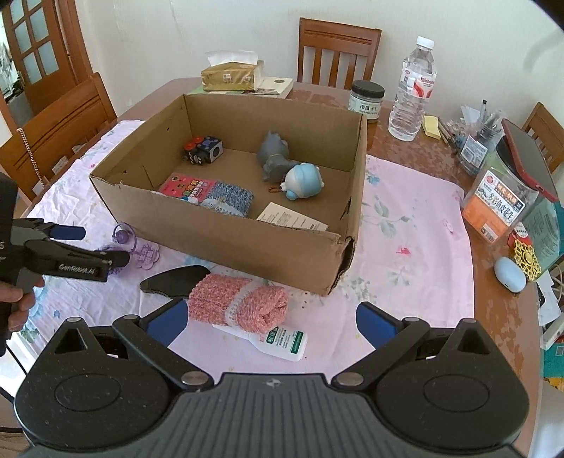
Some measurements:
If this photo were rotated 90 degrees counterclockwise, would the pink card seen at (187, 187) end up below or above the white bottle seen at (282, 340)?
below
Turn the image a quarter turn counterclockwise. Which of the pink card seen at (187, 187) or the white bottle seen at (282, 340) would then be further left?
the pink card
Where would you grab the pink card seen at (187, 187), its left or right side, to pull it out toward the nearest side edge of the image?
left
